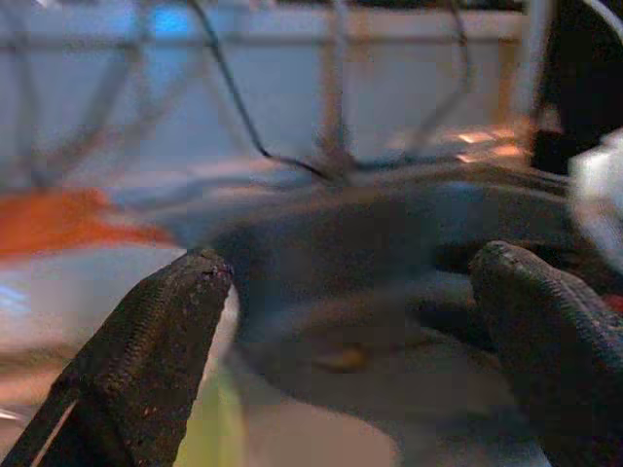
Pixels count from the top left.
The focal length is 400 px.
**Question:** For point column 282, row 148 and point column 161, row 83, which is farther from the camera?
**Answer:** point column 282, row 148

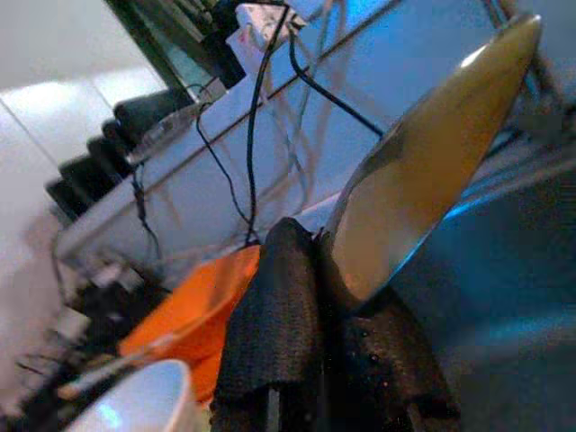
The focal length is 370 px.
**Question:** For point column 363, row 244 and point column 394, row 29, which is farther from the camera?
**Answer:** point column 394, row 29

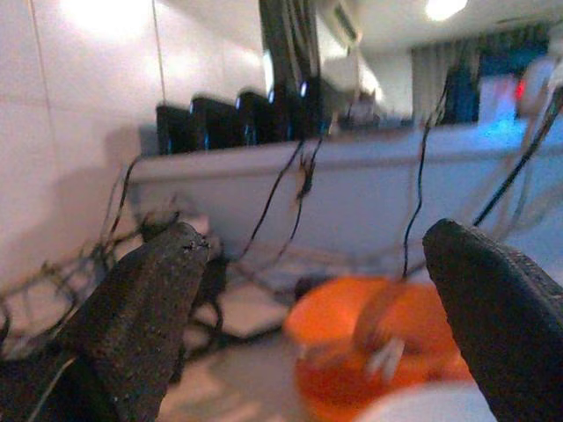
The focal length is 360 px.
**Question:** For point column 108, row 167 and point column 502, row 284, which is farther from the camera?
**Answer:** point column 108, row 167

